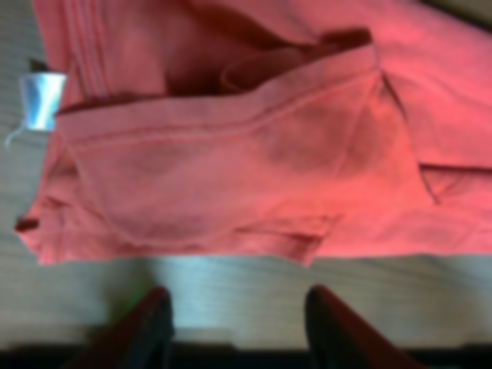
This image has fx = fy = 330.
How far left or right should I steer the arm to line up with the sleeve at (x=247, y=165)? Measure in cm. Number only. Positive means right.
0.5
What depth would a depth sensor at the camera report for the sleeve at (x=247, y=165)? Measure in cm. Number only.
18.4
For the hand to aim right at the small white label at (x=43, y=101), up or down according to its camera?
up
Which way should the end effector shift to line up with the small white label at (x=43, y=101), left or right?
left
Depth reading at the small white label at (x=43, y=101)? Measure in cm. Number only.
17.6
